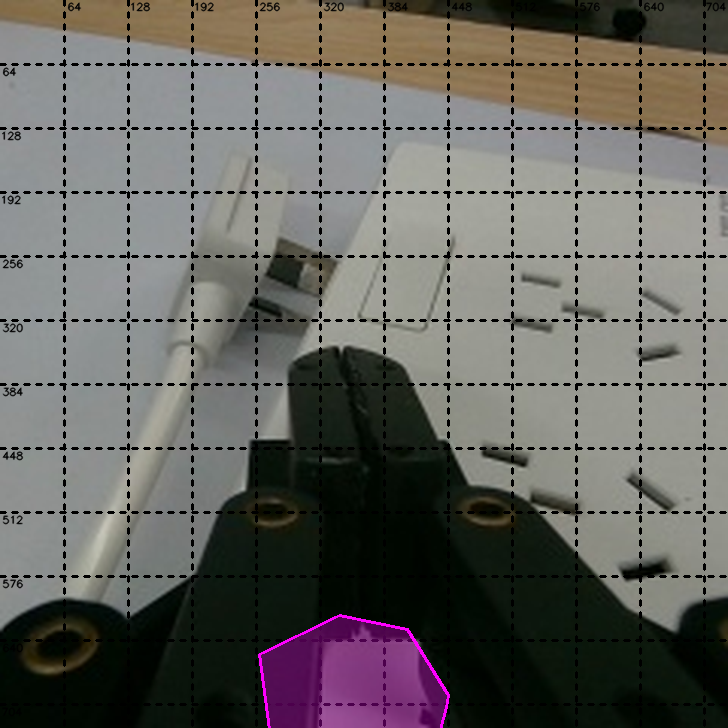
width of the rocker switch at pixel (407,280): 0.014 m.
